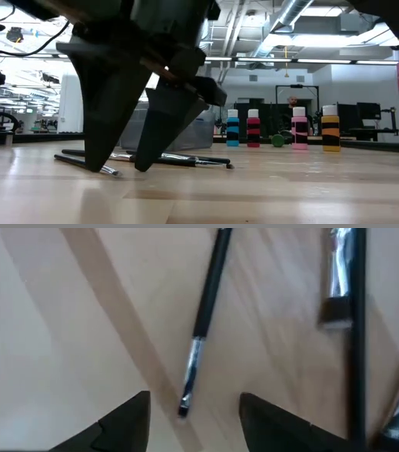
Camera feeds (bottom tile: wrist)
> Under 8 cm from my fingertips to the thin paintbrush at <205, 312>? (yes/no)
yes
